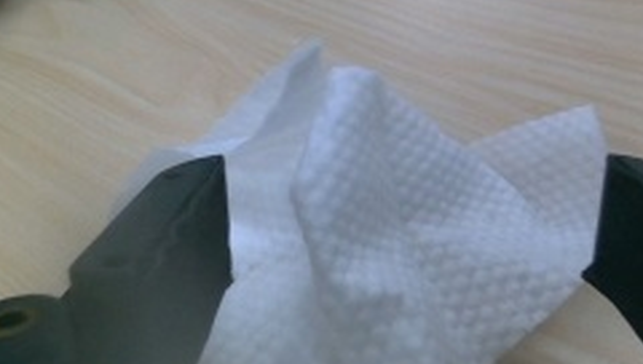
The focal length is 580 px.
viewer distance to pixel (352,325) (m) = 0.089
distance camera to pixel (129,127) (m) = 0.201
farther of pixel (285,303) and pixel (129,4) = pixel (129,4)
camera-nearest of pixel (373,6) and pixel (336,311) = pixel (336,311)
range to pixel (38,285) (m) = 0.169
